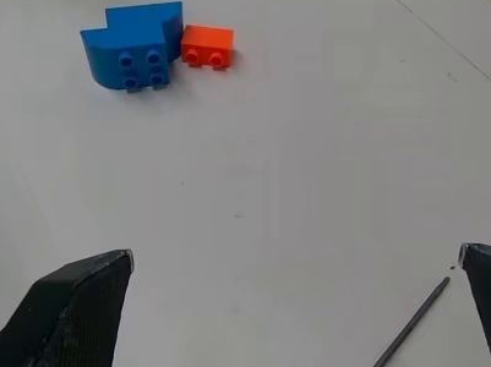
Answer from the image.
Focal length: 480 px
[request] If you nudge a selection box from the blue block at (131, 53) to the small orange block at (205, 44) on this image using arrow keys, do you press left or right?
a) right b) left
[reply] a
[request] If the small orange block at (205, 44) were moved slightly leftward in the frame, would it get farther from the blue block at (131, 53) in the image?
a) no b) yes
[reply] a
